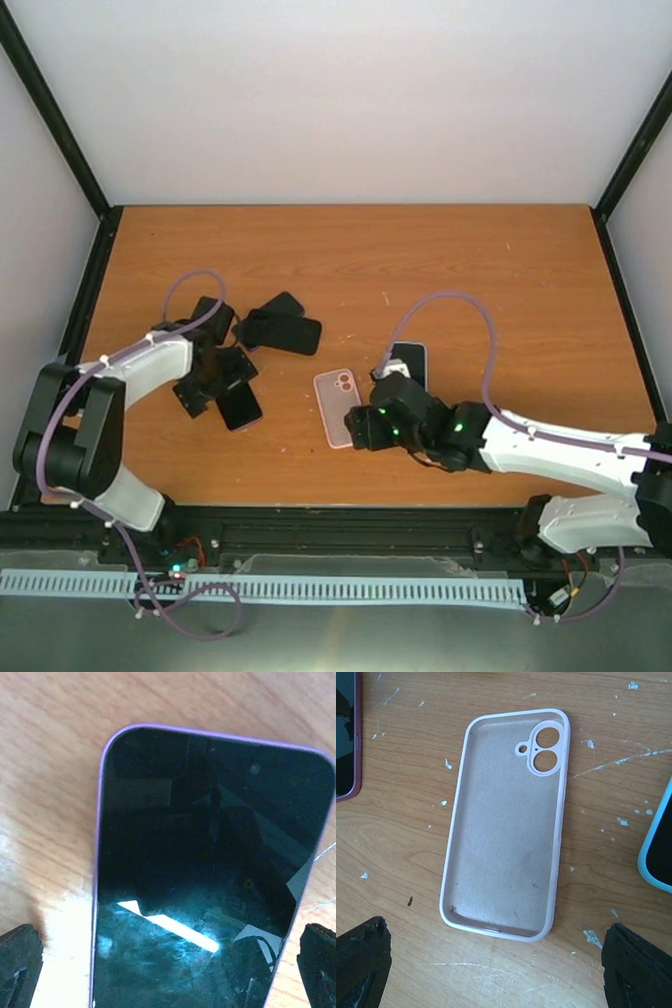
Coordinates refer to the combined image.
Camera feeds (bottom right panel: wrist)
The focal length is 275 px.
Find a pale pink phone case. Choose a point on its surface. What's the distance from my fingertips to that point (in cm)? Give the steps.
Where the fingertips would meet: at (498, 932), depth ≈ 9.6 cm
Pale pink phone case: at (505, 826), depth ≈ 18.8 cm
Forward = object depth − fingertip depth = 18.8 − 9.6 = 9.2 cm
Right of the fingertips ≈ 0.6 cm
Down from the fingertips ≈ -4.1 cm
Total distance = √(forward² + right² + down²) = √(9.2² + 0.6² + (-4.1)²) = 10.1 cm
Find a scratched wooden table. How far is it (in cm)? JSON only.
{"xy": [396, 874], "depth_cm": 21.5}
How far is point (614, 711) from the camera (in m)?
0.18
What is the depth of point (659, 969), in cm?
6.4
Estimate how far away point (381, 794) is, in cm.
23.5
